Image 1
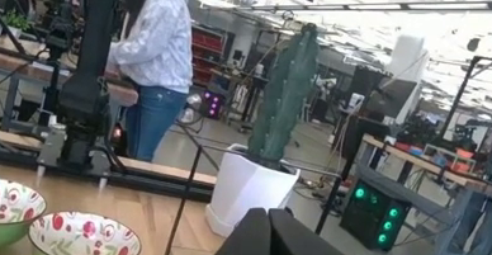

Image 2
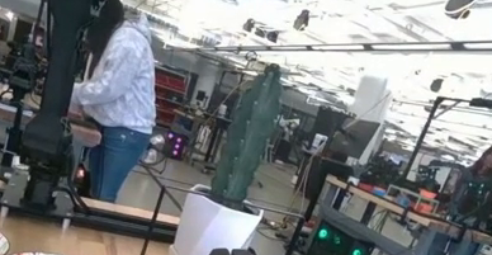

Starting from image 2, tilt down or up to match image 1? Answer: Down.
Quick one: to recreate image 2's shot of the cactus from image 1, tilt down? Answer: No.
